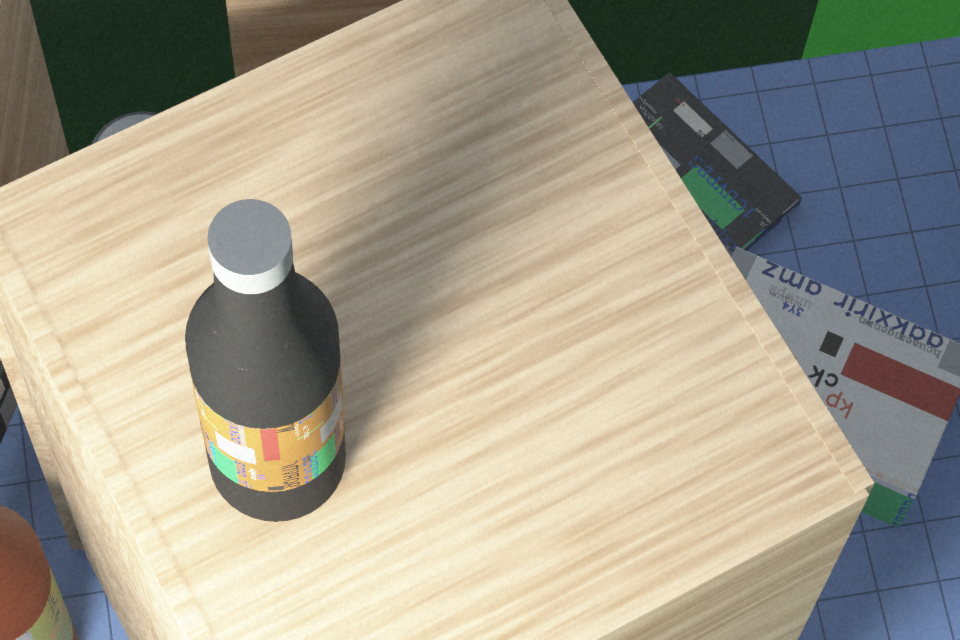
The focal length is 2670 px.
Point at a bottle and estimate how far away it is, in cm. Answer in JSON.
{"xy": [266, 370], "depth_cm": 101.2}
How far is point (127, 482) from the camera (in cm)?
116.0
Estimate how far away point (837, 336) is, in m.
1.693
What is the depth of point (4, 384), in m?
1.686
